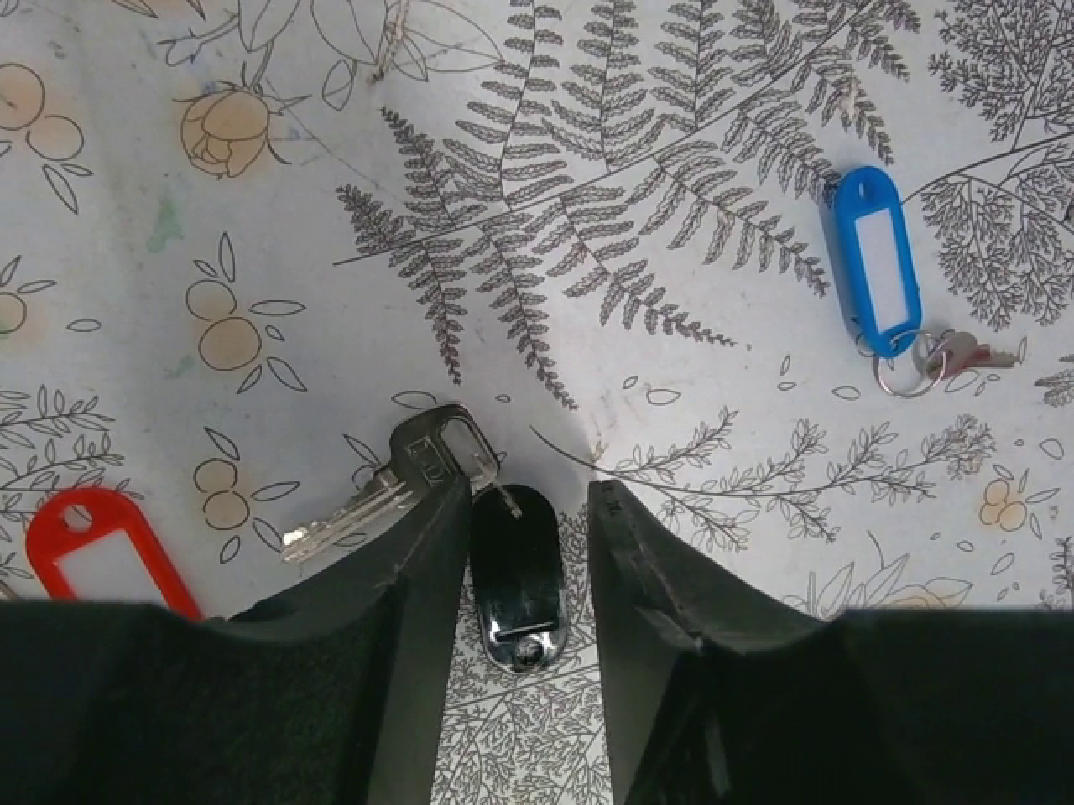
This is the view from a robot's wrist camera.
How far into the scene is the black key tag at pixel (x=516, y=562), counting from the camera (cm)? That's 15.4 cm.
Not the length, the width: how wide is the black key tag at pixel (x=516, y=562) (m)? Around 0.021 m across.
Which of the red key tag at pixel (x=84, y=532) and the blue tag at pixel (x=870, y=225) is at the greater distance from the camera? I'd go with the blue tag.
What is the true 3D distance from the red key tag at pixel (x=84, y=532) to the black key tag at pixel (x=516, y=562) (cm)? Looks like 9.3 cm.
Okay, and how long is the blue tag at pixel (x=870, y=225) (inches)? Estimated 1.9 in.
